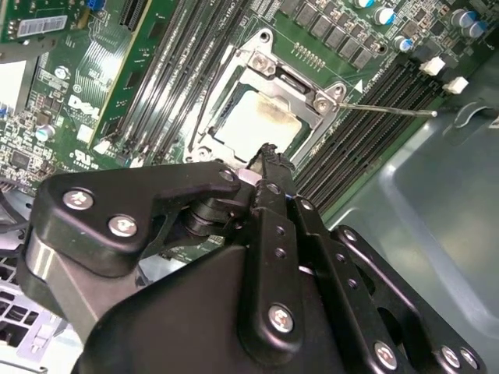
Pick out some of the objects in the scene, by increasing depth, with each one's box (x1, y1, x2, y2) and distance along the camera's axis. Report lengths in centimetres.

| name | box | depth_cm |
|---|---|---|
| green RAM module | [89, 0, 176, 146] | 15.3 |
| green computer motherboard | [0, 0, 499, 218] | 17.3 |
| green circuit board | [0, 0, 499, 192] | 19.2 |

